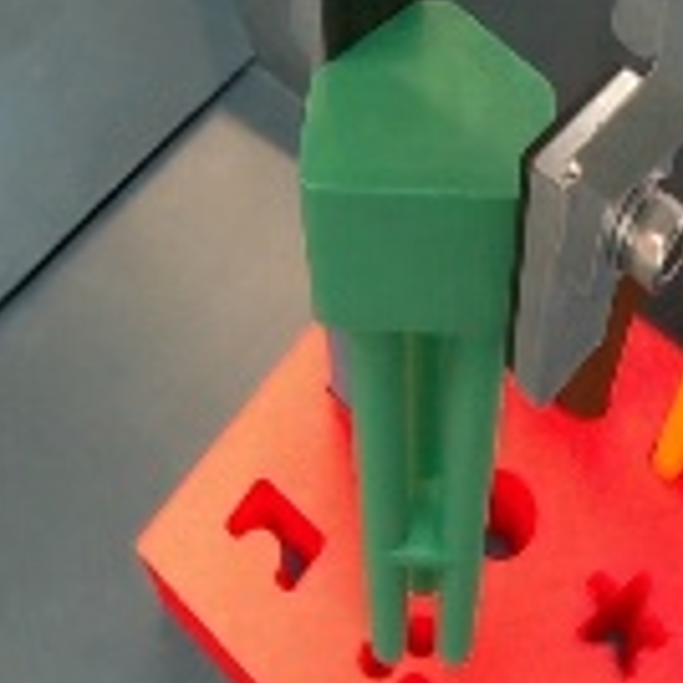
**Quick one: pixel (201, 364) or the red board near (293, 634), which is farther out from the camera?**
pixel (201, 364)

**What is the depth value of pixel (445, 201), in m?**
Its depth is about 0.133 m.

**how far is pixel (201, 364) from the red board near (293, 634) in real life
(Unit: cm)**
My estimate is 16.4 cm.

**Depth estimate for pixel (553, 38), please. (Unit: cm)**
Its depth is about 41.0 cm.

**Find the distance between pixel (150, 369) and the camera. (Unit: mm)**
Estimated at 470 mm.

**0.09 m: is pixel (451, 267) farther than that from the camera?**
Yes

